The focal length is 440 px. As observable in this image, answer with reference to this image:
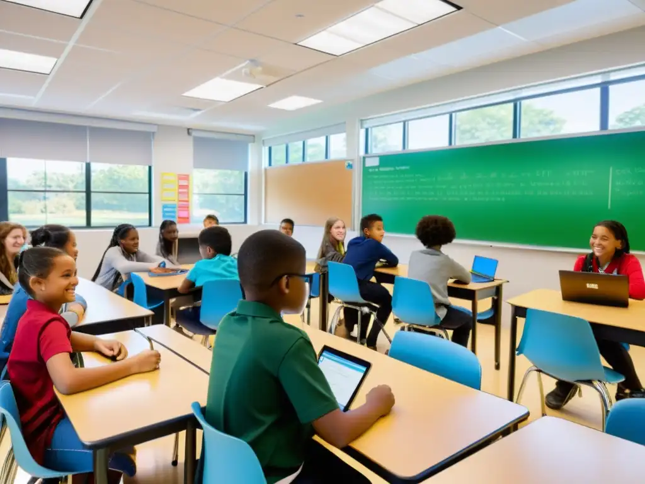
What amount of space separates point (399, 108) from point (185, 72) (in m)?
2.65

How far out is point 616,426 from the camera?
1.30 metres

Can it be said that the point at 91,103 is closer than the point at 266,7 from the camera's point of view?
No

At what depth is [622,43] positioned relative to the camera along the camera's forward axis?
12.6 ft

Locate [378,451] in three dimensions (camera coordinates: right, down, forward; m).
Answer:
(0.14, 0.52, 1.10)

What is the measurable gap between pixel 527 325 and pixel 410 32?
8.23 feet

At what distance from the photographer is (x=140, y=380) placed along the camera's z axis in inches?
59.2

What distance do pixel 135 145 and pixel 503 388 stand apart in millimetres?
6670

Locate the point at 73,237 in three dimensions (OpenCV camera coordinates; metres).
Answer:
(-1.51, -0.03, 2.69)

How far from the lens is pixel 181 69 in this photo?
4.58 m

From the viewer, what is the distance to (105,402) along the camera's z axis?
1338mm

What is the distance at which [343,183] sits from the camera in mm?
6672

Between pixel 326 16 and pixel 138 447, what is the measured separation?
10.0 ft

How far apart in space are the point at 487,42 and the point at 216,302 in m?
3.36

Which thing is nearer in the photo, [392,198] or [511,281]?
[511,281]

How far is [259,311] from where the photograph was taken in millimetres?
1109

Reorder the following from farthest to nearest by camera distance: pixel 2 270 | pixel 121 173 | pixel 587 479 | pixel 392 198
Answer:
pixel 121 173
pixel 392 198
pixel 2 270
pixel 587 479

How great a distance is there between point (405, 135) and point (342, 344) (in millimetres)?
4444

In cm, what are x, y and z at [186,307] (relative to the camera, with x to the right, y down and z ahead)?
(-104, 50, 341)

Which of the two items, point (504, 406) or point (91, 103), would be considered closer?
point (504, 406)

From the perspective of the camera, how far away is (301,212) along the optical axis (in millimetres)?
7582

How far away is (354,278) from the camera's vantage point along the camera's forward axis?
12.3ft

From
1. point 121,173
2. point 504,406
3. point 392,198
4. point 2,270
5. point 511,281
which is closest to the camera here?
point 504,406
